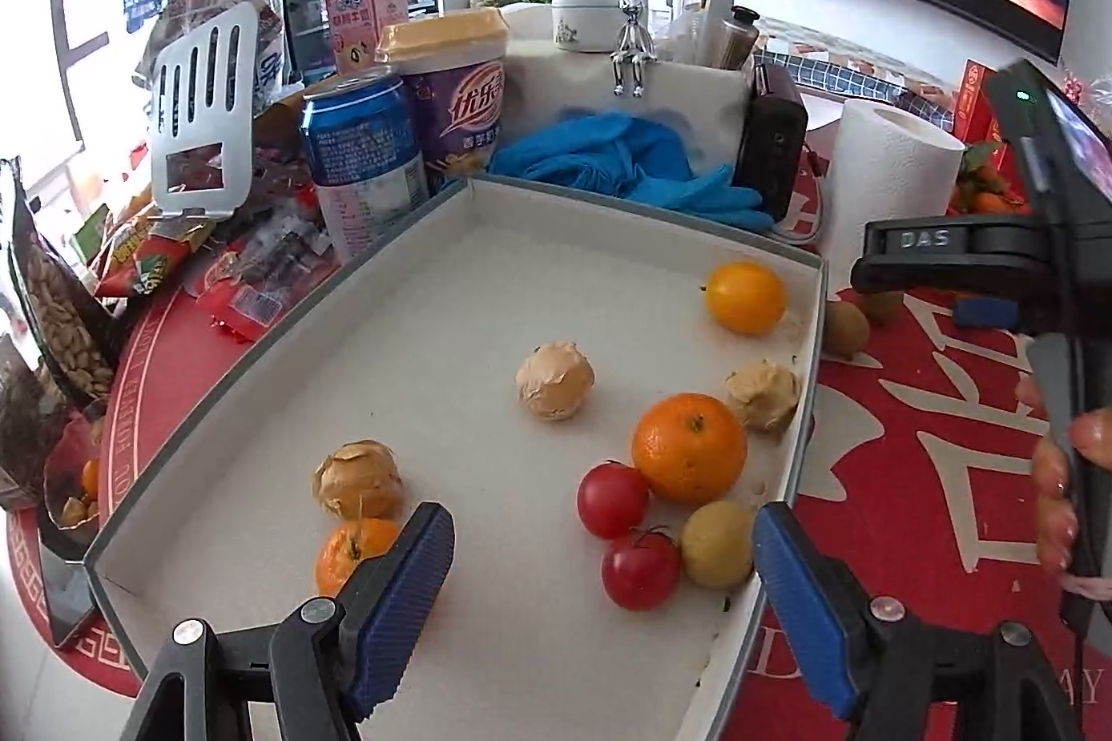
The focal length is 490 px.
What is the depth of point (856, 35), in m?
1.293
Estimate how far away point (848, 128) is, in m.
0.224
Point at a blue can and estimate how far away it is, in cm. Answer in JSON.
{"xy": [362, 144], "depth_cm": 20.1}
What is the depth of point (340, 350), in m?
0.213
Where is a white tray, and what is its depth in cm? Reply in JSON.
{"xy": [549, 716], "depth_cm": 11.7}
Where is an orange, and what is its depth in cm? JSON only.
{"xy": [686, 445], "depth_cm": 14.8}
